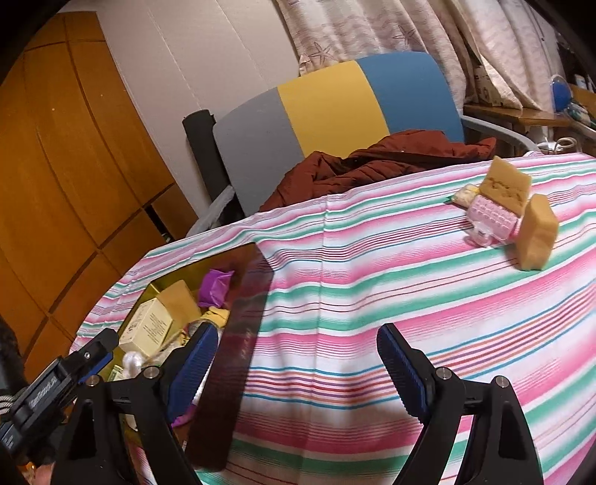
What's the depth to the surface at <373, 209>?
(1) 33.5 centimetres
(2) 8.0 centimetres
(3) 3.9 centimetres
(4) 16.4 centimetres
1
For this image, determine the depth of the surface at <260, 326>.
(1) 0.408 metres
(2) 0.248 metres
2
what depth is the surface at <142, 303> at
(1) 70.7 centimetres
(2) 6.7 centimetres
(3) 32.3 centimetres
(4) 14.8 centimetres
3
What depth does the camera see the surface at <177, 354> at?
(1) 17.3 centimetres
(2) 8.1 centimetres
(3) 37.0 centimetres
2
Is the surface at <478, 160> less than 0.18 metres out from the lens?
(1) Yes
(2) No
2
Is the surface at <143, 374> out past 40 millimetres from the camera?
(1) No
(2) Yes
2
